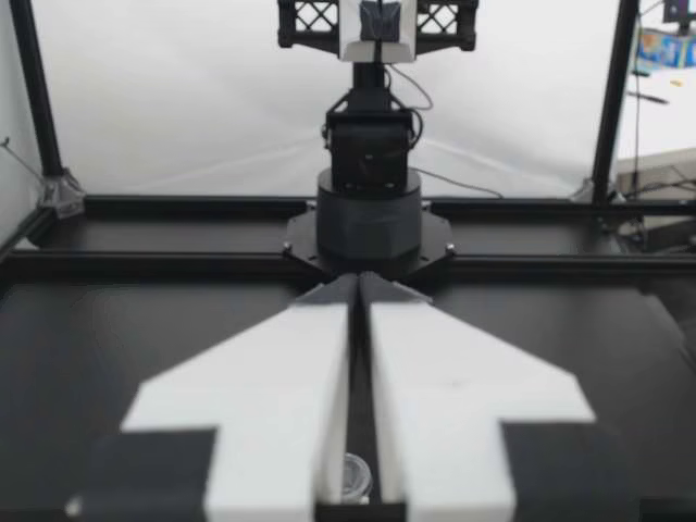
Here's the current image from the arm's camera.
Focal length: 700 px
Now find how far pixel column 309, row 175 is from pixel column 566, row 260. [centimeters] They're about 37.1 cm apart.
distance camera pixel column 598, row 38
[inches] Estimated at 33.1 in.
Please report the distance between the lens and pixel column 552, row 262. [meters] About 0.750 m from the camera.
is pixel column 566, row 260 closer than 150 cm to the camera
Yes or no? Yes
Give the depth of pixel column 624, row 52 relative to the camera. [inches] Estimated at 32.4 in.
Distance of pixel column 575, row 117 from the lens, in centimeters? The depth is 89.1 cm.
